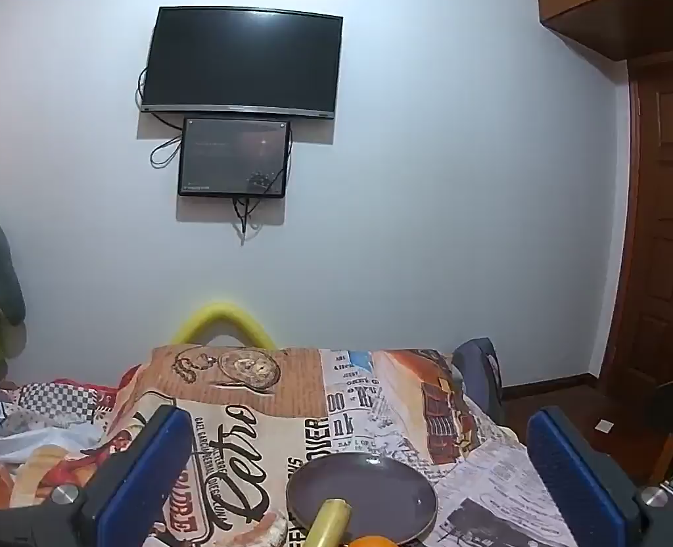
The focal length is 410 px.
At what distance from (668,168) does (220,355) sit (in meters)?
2.233

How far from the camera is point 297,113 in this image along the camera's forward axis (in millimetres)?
1407

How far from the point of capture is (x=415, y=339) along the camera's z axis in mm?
1758

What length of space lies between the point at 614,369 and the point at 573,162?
1.214 metres

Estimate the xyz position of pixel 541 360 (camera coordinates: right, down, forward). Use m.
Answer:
(1.122, 0.472, 1.984)

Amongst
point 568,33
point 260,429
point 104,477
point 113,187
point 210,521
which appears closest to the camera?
point 104,477

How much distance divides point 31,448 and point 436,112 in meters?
1.752

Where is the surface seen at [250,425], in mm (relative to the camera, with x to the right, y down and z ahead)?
(-145, 249, 624)

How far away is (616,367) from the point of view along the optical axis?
1.885 m

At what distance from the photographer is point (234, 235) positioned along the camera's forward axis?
149.7 centimetres

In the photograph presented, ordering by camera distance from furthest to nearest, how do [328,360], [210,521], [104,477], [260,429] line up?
1. [328,360]
2. [260,429]
3. [210,521]
4. [104,477]

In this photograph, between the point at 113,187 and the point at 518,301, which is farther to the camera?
the point at 518,301

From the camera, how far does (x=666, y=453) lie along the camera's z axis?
0.968 metres

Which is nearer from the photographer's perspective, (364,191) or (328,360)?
(328,360)

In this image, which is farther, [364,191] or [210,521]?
[364,191]

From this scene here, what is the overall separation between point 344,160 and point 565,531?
142.3cm

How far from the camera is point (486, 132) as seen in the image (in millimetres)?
1664

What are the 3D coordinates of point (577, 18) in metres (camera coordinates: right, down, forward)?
(1.164, -1.297, 1.446)

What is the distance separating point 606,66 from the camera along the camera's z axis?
1.782 meters

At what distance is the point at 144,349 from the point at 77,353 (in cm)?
31.2

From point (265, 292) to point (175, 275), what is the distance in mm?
358

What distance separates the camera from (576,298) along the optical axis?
6.459 ft

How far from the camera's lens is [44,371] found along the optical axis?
54.00 inches
